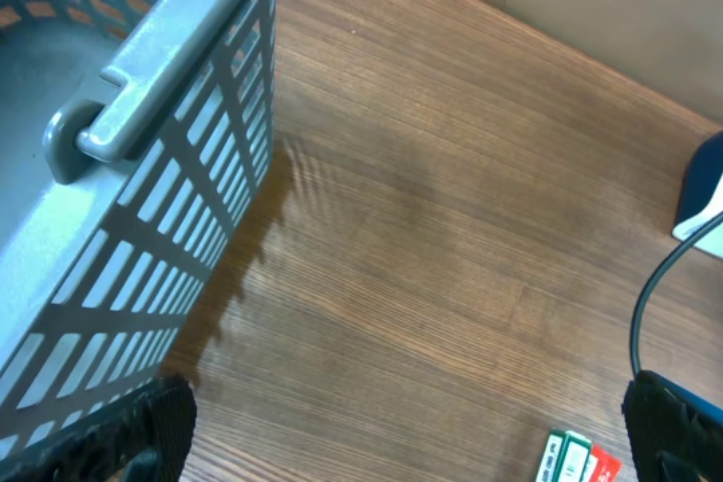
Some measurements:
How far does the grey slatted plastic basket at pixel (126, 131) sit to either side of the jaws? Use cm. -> Left by 7.6 centimeters
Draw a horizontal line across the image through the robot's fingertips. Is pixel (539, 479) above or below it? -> Below
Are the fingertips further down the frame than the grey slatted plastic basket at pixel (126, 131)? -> Yes
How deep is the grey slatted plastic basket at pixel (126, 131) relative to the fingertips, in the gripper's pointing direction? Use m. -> 0.046 meters
